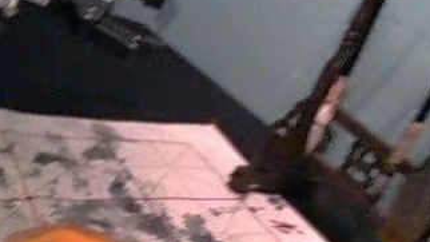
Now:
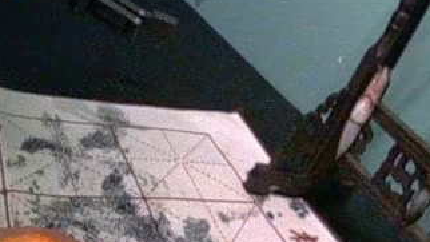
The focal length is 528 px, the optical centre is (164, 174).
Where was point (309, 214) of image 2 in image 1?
[285, 207]
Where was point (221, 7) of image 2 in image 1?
[185, 33]
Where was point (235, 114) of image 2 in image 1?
[211, 126]
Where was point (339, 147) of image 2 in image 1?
[307, 148]
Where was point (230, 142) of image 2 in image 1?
[210, 150]
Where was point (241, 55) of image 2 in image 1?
[206, 74]
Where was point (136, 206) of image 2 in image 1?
[141, 206]
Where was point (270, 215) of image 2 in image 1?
[253, 209]
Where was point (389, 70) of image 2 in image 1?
[346, 78]
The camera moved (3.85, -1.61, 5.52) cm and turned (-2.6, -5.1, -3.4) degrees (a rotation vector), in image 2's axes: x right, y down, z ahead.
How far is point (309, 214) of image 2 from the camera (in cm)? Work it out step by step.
Same point in image 1: (285, 207)
Lens distortion: small
Corrected for the turn = (285, 207) rotated by (2.6, 5.1, 3.4) degrees = (334, 192)
Parallax in x = 334 − 309 = 25 px
Pixels from centre = 334 − 164 = 170 px
Depth = (focal length × move right − pixels from centre × move ahead) / parallax = (528 × 3.85 − 170 × 5.52) / 25 = (2032.8 − 938.4) / 25 = 1094.4 / 25 = 43.8 cm
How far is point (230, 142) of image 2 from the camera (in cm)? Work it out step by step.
Same point in image 1: (210, 150)
Lens distortion: small
Corrected for the turn = (210, 150) rotated by (2.6, 5.1, 3.4) degrees = (260, 130)
Parallax in x = 260 − 230 = 30 px
Pixels from centre = 260 − 164 = 96 px
Depth = (focal length × move right − pixels from centre × move ahead) / parallax = (528 × 3.85 − 96 × 5.52) / 30 = (2032.8 − 529.92) / 30 = 1502.88 / 30 = 50.1 cm
